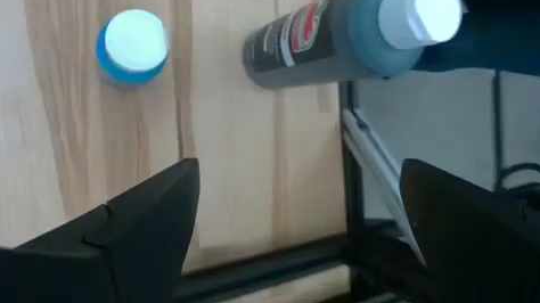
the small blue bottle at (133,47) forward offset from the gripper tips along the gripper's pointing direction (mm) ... 61
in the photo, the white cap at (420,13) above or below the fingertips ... above
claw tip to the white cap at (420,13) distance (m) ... 0.085
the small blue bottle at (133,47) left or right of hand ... left
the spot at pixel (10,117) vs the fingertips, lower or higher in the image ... higher
